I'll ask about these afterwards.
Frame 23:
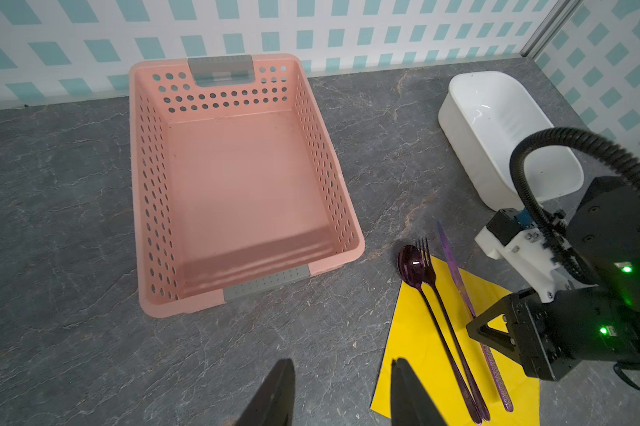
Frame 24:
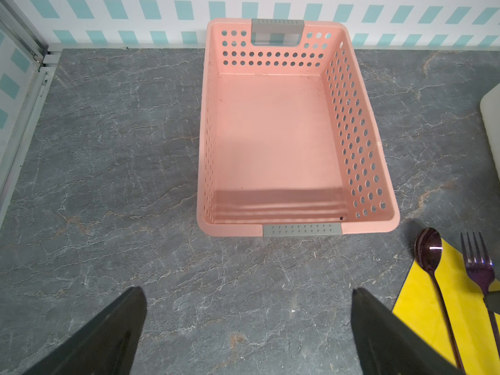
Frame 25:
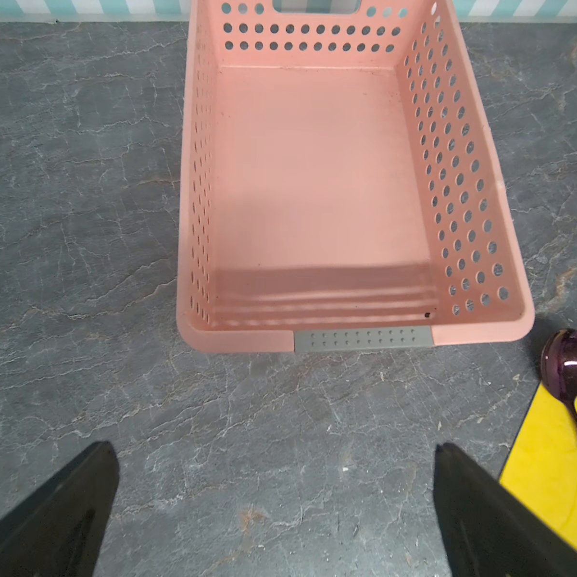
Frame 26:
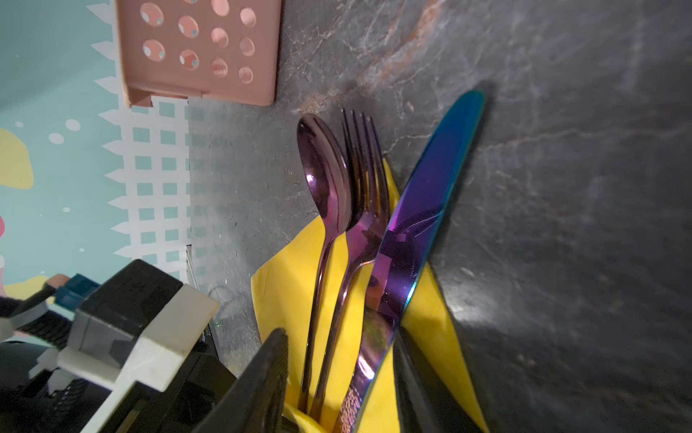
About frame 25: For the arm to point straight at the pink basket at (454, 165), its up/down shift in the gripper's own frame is 0.048 metres up.
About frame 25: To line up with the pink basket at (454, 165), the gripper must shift right.
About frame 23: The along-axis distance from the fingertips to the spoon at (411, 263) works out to 0.228 metres.
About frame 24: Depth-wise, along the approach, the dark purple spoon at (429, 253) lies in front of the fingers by 0.140 metres.
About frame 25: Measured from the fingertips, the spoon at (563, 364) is 0.274 metres away.
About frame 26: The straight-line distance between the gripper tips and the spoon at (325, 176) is 0.064 metres.
